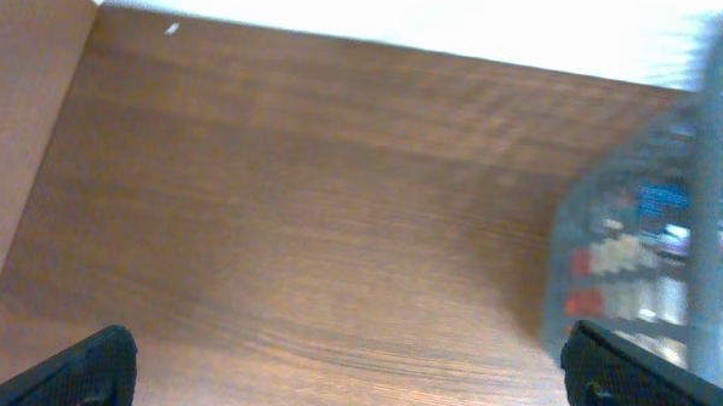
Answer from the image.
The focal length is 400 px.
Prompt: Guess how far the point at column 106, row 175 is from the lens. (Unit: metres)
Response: 0.497

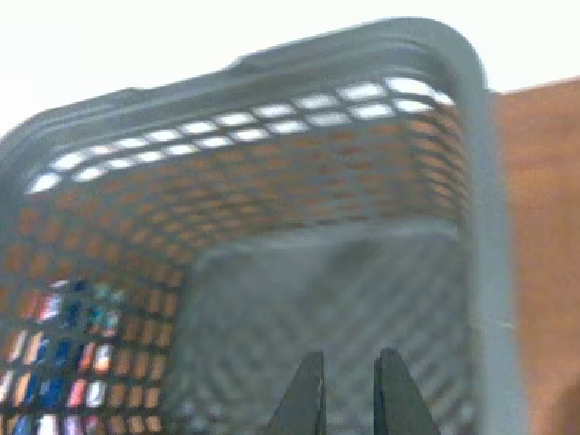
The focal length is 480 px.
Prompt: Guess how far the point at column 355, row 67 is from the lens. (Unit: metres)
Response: 0.315

